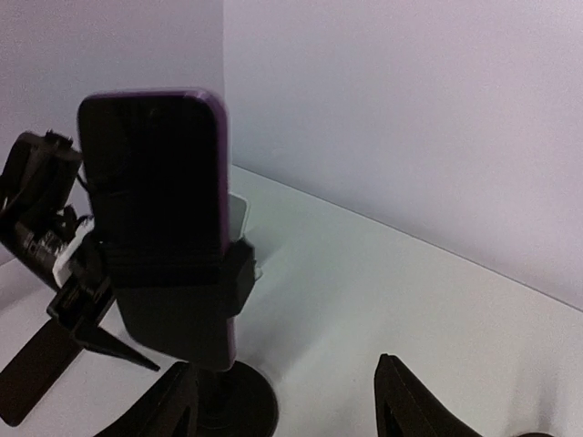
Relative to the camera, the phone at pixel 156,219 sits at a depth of 129 mm.
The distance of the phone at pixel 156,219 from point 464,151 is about 456 mm.
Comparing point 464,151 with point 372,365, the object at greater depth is point 464,151.
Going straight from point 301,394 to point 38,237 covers 290 mm.
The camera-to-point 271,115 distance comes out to 646 mm.
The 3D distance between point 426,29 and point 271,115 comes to 367 mm.
